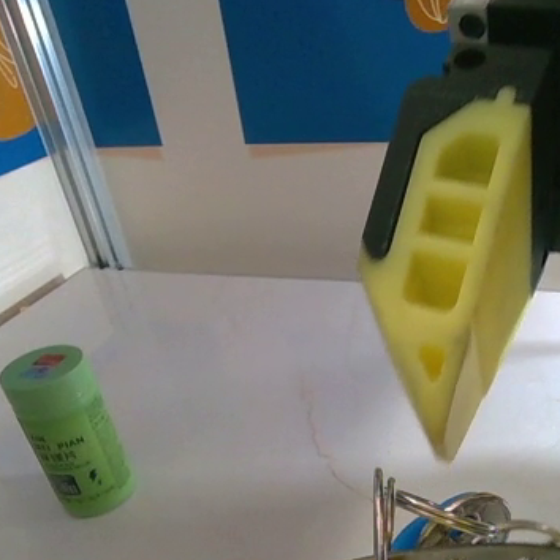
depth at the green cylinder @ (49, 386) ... 36 centimeters
